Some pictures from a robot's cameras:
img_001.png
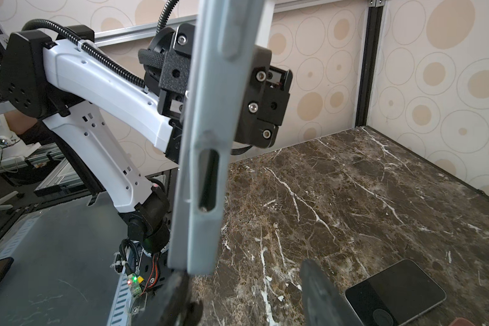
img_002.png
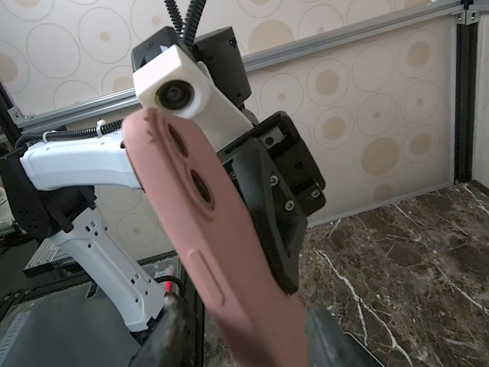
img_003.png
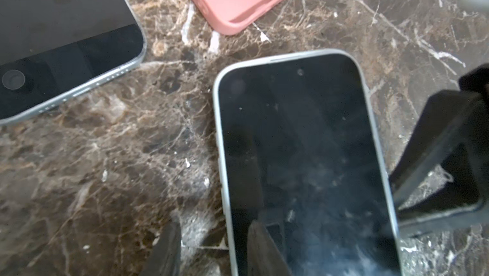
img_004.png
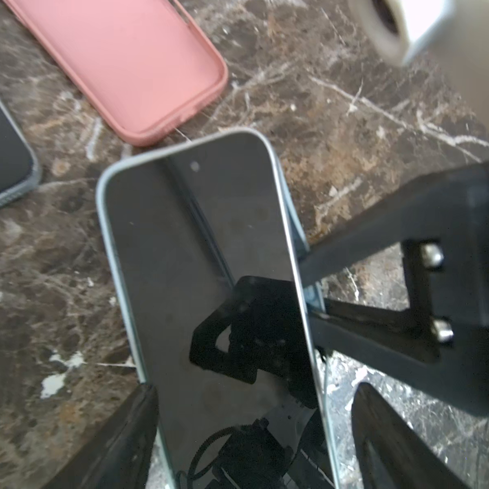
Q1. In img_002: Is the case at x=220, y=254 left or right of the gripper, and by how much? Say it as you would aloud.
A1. left seven millimetres

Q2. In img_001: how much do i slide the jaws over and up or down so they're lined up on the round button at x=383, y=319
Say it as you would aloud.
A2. right two hundred fourteen millimetres and down two hundred seventy-six millimetres

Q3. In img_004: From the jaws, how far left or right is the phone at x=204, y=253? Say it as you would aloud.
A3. left seventeen millimetres

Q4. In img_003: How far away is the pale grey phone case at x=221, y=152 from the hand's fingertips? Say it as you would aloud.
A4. thirty-four millimetres

